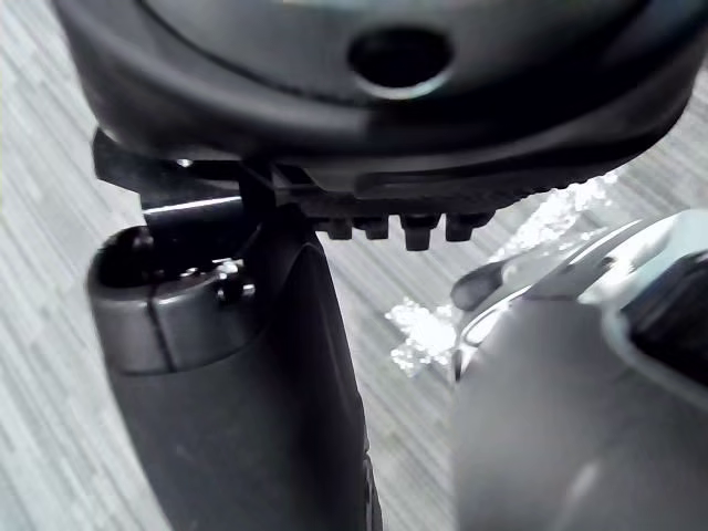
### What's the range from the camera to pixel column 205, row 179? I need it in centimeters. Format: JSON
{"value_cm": 5.3}

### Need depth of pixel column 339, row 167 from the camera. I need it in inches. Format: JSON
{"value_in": 2.0}

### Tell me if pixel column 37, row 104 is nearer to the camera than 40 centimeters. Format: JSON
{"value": false}

